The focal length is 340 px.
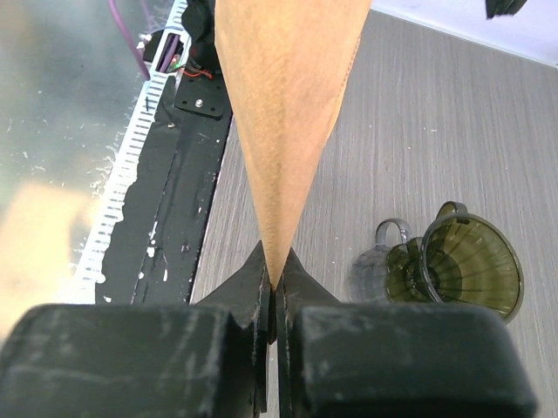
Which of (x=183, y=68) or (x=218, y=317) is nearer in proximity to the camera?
(x=218, y=317)

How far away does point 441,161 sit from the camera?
558 mm

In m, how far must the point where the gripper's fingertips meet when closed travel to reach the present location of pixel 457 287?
0.278

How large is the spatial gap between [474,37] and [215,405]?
855 millimetres

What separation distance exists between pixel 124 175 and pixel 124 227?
0.228 feet

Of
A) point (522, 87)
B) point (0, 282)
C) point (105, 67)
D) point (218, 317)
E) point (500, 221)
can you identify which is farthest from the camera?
point (522, 87)

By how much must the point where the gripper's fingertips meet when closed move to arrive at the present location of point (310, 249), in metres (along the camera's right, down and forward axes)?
(0.043, 0.036, 0.305)

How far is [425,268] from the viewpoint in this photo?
291 millimetres

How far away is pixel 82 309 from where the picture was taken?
0.113ft

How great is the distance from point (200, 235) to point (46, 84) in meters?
0.292

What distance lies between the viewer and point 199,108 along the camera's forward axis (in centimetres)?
48.4

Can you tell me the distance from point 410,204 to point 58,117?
503 mm

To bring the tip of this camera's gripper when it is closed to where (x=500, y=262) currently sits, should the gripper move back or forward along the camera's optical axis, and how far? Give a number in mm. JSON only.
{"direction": "forward", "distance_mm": 174}

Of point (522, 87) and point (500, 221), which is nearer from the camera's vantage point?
point (500, 221)

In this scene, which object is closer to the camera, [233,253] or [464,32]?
[233,253]

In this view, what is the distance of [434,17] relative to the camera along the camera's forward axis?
2.242 feet

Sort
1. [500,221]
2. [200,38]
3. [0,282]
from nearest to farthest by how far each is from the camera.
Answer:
[0,282], [200,38], [500,221]

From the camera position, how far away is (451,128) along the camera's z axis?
0.588 metres

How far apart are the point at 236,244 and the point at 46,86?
331 mm

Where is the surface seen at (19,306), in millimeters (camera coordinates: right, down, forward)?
(-277, 105, 359)

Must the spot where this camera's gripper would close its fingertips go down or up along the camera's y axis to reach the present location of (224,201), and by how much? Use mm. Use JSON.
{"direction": "up", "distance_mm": 27}

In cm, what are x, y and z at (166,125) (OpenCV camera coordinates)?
(-15.6, -11.4, 46.8)

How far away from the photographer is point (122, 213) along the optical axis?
415 millimetres

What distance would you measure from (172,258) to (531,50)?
2.913 ft

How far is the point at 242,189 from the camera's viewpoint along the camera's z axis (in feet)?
1.518

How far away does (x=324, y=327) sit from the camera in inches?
1.31

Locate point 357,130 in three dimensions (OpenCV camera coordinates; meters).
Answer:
(0.122, -0.124, 0.541)
